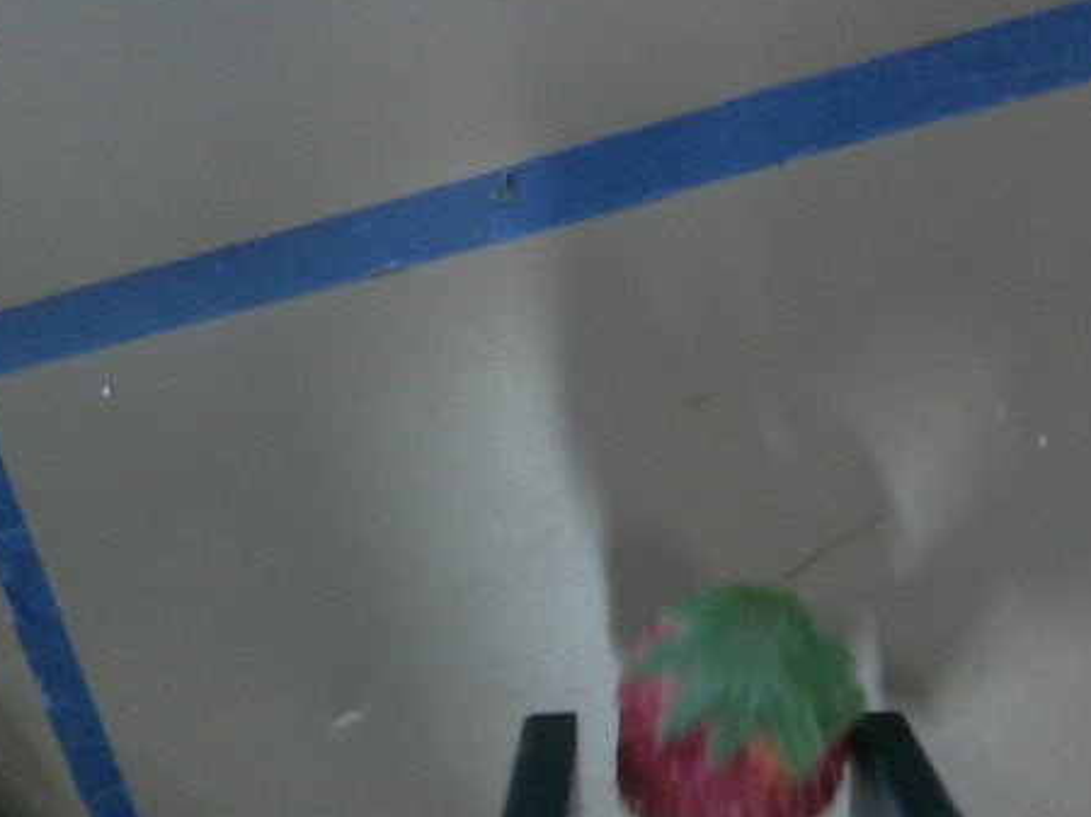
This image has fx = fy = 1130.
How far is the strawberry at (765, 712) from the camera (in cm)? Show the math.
Real size: about 3.0 cm
Edge pixels: (618, 708), (856, 715)
Apparent size = sqrt((856 - 618)^2 + (715 - 708)^2) = 238 px
Depth = focal length * real size / apparent size = 1130 * 3.0 / 238 = 14.2 cm
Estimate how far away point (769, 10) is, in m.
0.147
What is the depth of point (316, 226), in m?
0.165
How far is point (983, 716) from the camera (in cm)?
16.5
